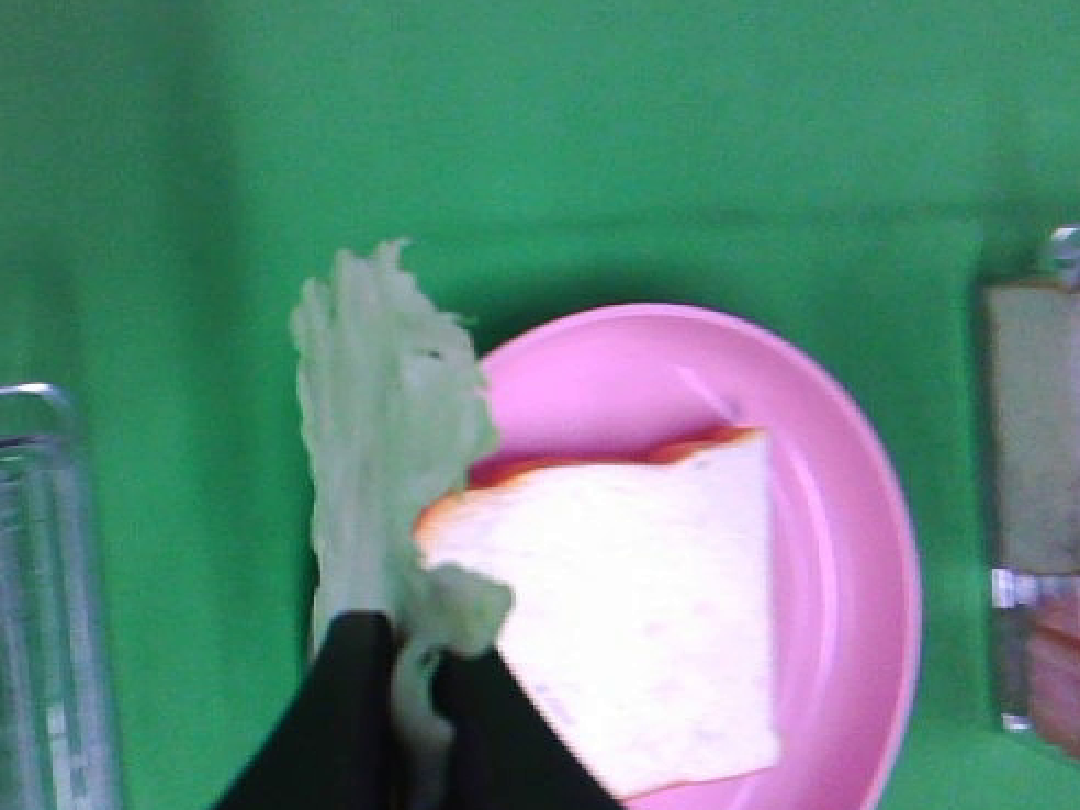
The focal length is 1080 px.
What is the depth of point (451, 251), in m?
0.329
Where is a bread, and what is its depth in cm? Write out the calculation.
Position in the image: (635, 639)
Edge pixels: (587, 464), (643, 790)
Size in pixels = √((643 - 587)² + (790 - 464)²) = 331 px
Actual size ≈ 10.1 cm
Distance = focal length · actual size / size in pixels = 1080 · 10.1 / 331 = 33.0 cm
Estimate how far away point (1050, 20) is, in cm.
41.8
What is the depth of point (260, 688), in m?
0.311
